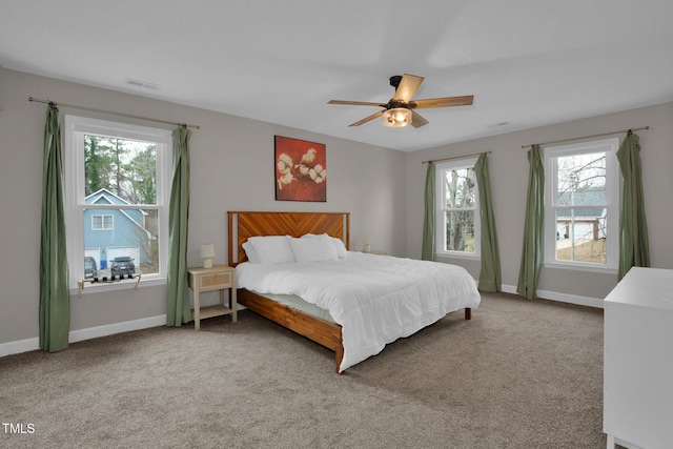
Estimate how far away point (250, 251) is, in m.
4.211
